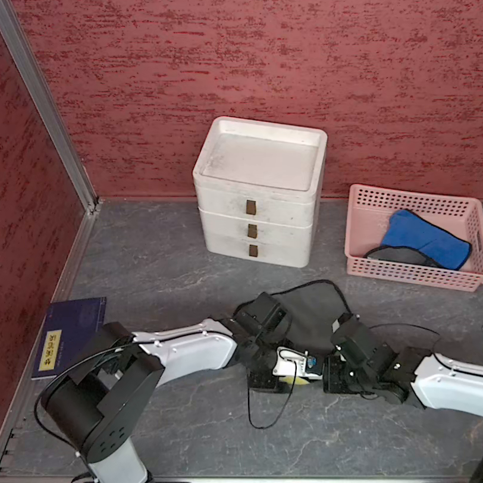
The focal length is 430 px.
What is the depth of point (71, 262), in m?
1.154
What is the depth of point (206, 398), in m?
0.879
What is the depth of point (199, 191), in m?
0.948
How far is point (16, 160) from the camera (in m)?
0.931
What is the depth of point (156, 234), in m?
1.159
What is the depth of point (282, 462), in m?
0.805
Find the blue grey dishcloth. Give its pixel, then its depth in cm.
(409, 237), 114.1 cm
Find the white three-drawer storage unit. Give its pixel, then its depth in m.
(259, 182), 0.927 m
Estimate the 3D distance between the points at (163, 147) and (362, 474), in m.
0.880
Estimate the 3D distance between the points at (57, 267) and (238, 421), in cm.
62.4
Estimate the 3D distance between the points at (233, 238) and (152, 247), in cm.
23.8
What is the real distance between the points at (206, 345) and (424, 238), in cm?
76.2
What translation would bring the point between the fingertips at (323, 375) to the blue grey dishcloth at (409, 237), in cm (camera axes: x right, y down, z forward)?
25.6, -28.4, 26.1
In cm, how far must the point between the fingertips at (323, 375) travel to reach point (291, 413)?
9.7
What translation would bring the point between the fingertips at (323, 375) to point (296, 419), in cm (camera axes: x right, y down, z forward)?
-5.6, 7.7, -2.7
